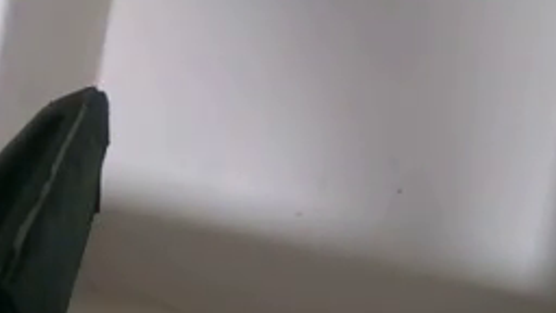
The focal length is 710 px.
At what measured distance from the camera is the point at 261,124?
44.4 cm

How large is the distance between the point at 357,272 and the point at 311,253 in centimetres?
3.1

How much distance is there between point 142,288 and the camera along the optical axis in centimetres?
46.1

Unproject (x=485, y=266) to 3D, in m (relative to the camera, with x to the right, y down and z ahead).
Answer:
(0.131, 0.069, 0.442)

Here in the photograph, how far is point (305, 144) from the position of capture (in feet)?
1.455

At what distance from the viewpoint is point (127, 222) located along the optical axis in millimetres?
458

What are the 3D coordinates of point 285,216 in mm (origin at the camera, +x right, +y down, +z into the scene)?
(5, 37, 449)

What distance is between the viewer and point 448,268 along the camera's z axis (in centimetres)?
44.4

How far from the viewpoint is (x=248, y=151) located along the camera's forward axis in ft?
1.466

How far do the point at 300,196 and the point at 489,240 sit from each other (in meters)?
0.122

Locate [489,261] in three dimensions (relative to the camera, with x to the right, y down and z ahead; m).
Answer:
(0.134, 0.066, 0.442)

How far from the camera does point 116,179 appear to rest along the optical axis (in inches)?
17.94

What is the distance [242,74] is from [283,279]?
131 mm

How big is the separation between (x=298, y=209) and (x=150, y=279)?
10.4cm

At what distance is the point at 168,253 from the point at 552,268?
24.3 centimetres

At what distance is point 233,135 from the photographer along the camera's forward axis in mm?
446

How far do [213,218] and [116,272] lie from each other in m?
0.072

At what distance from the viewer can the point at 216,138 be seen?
447 millimetres
